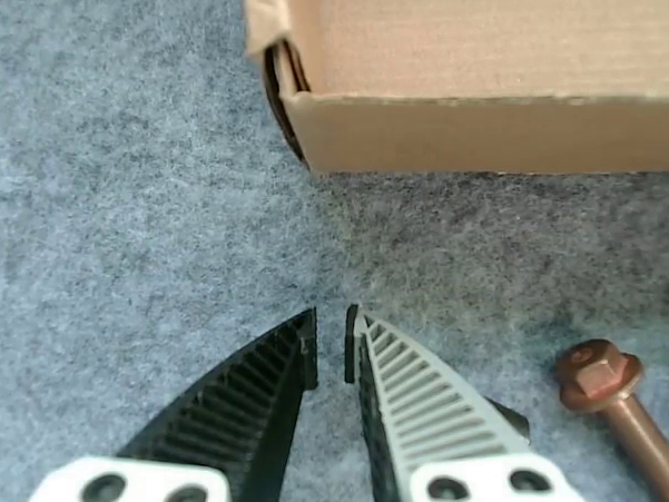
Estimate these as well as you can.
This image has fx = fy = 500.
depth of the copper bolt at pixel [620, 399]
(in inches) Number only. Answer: 4.2
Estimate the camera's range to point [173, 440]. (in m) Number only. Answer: 0.084
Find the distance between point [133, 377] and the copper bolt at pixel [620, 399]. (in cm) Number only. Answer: 11.1
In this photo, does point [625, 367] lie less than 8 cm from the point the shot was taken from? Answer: nope
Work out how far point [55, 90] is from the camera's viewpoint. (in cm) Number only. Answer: 12.7
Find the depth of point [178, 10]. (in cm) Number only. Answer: 12.8
